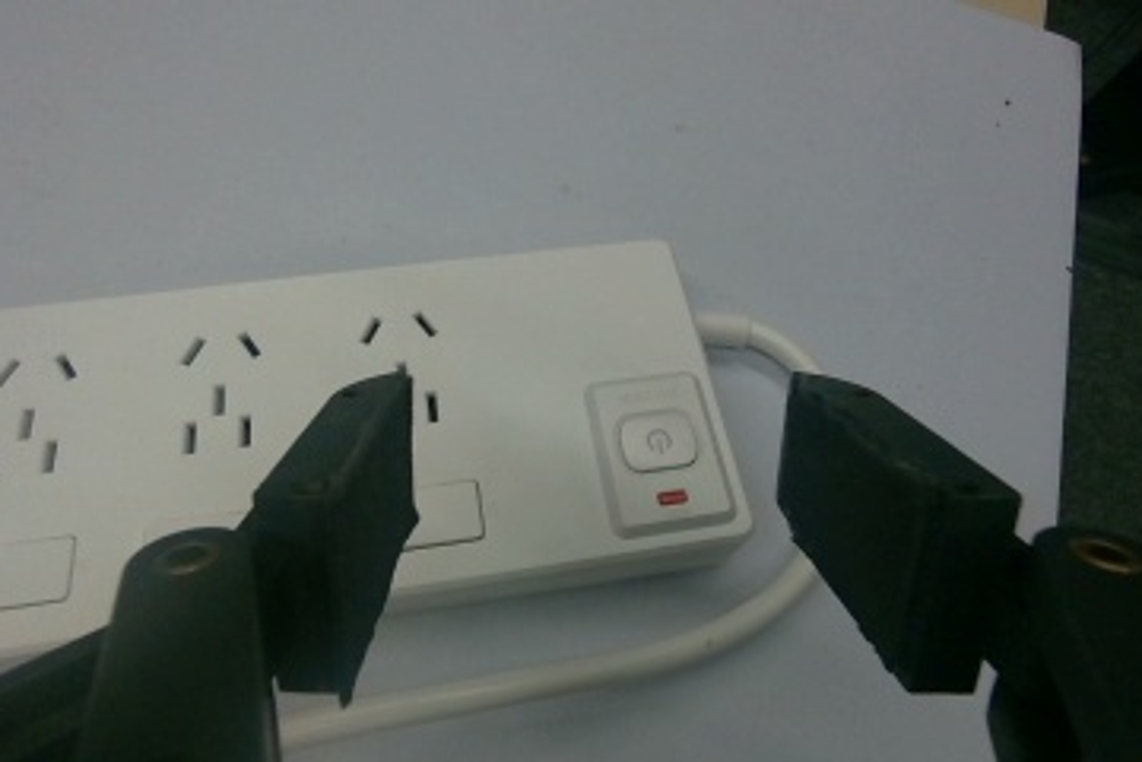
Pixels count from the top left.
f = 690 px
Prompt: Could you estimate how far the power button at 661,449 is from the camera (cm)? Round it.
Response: 16

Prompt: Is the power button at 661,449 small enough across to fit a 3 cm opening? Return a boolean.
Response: True

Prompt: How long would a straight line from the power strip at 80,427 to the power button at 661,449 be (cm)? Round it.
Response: 14

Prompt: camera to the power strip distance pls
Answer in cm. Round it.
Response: 16

